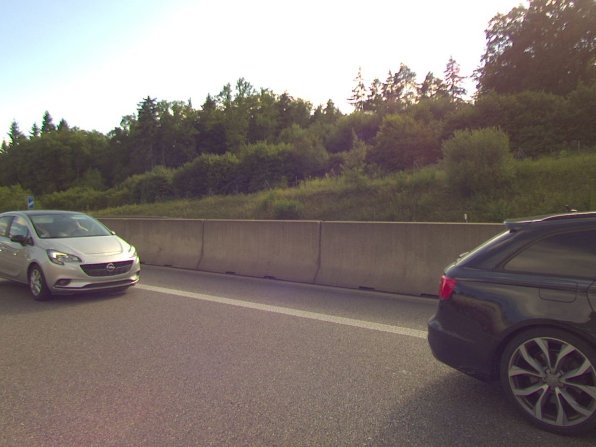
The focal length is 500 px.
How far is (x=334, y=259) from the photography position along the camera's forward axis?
9376 millimetres

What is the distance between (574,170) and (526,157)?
7.72m

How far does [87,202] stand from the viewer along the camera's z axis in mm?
74153

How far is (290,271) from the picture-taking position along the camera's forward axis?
9.97 meters

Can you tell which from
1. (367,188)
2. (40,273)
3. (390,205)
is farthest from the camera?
(367,188)

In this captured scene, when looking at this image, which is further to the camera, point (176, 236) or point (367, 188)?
point (367, 188)

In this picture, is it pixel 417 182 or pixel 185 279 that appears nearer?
pixel 185 279

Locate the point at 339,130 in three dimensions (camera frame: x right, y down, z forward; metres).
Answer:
(5.53, -12.28, 67.74)

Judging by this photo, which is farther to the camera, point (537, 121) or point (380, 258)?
point (537, 121)

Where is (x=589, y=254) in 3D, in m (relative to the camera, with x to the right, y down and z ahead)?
(1.91, 0.20, 3.33)

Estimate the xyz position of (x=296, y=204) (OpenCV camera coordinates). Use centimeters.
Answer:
(-9, -142, 3752)

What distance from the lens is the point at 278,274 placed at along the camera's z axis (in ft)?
33.1

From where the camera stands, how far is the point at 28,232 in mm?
8642

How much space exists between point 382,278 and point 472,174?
74.6ft

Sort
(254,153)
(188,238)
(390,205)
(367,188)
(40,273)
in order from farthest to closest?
(254,153), (367,188), (390,205), (188,238), (40,273)

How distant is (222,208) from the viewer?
1752 inches

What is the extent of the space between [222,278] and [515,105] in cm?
3339

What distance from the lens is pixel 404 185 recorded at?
3467cm

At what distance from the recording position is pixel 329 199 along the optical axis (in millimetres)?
37434

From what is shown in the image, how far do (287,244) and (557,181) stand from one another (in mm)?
23753

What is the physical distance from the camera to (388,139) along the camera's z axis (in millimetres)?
43903

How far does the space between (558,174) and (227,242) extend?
24329 millimetres

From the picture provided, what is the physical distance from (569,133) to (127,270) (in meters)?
35.3
